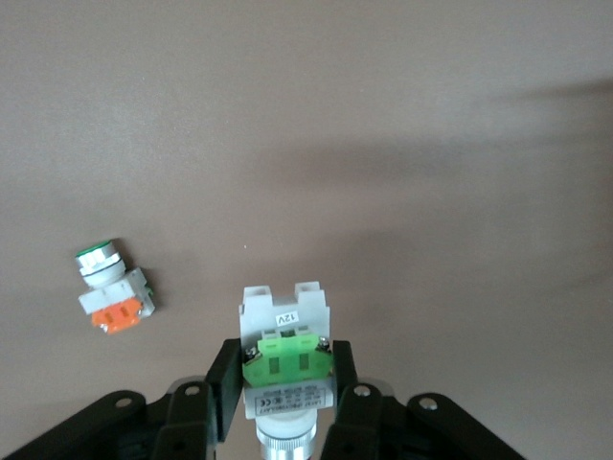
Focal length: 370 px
**Question:** the orange block at <118, 316> how wide
Answer in cm. Answer in JSON.
**Answer:** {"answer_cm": 1.9}

**Question:** Looking at this picture, how long is the orange block at <118, 316> in cm? Answer in JSON.
**Answer:** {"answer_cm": 3.4}

**Question:** Range to the orange block at <118, 316> in cm? Answer in JSON.
**Answer:** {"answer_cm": 26.4}

